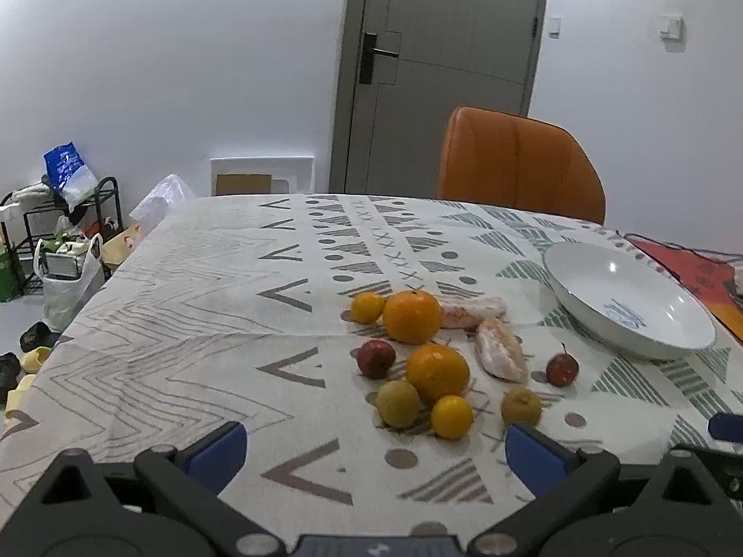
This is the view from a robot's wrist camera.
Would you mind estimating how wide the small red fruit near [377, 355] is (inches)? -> 1 inch
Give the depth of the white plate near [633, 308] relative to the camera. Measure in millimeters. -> 391 millimeters
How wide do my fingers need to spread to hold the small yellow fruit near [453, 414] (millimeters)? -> 24 millimeters
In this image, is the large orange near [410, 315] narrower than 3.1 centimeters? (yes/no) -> no
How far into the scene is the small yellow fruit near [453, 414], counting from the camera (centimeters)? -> 22 centimeters
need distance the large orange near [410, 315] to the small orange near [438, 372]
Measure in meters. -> 0.06 meters
